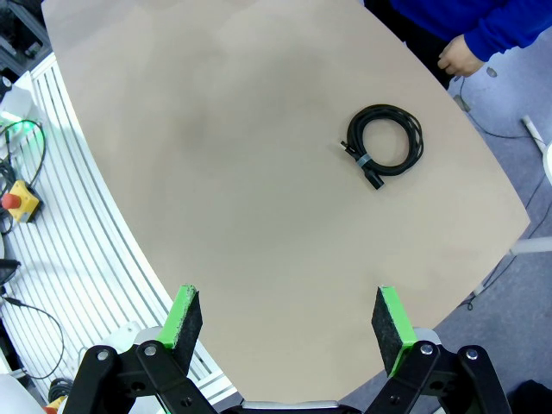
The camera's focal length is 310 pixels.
[request] Looking at this photo, what's the depth of the spot at x=300, y=263? [inches]
[reply] 17.9 inches.
[request] Estimate the camera's range to the spot at x=190, y=28. [inches]
[reply] 20.4 inches.
[request] What's the as-the-crow-flies distance from the spot at x=423, y=165 to the spot at x=363, y=53? [inches]
[reply] 9.1 inches.
[request] How far away from the viewer does the spot at x=229, y=53 sit? [inches]
[reply] 19.9 inches.
[request] Give the depth of the spot at x=290, y=63 relative to the camera. [inches]
[reply] 19.8 inches.
